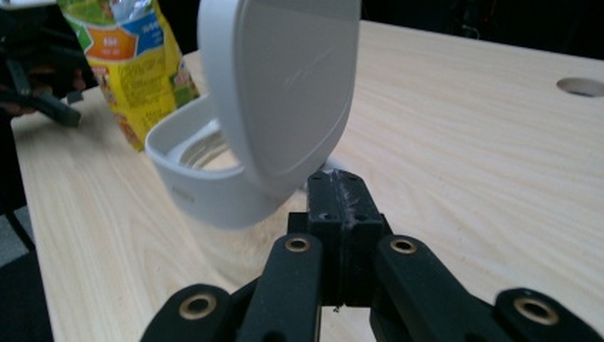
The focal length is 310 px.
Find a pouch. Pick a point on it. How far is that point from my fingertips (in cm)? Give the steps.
Where the fingertips would meet: at (325, 194), depth: about 11.2 cm
Pouch: at (123, 59), depth: about 26.8 cm
Forward = object depth - fingertip depth = 26.8 - 11.2 = 15.6 cm
Right of the fingertips: about -16.4 cm
Down from the fingertips: about -10.7 cm
Total distance = sqrt(forward^2 + right^2 + down^2) = sqrt(15.6^2 + (-16.4)^2 + (-10.7)^2) = 25.0 cm
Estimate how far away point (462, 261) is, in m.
0.201
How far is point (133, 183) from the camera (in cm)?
30.4
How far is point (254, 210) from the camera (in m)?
0.151
